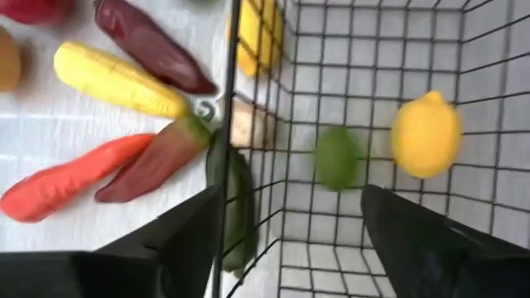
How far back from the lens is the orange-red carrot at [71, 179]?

9.5 inches

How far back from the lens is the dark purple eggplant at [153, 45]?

9.3 inches

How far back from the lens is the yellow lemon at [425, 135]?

7.8 inches

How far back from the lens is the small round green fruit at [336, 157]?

9.2 inches

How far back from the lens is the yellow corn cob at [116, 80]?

9.3 inches

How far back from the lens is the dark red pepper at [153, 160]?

9.3 inches

